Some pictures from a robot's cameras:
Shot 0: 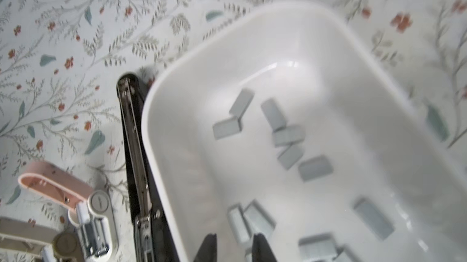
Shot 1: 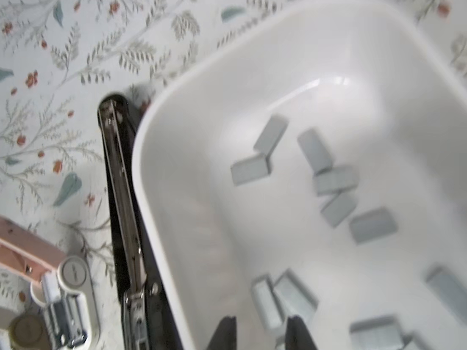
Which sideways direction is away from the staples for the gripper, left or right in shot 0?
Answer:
Left.
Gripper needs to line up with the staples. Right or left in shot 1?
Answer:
Right.
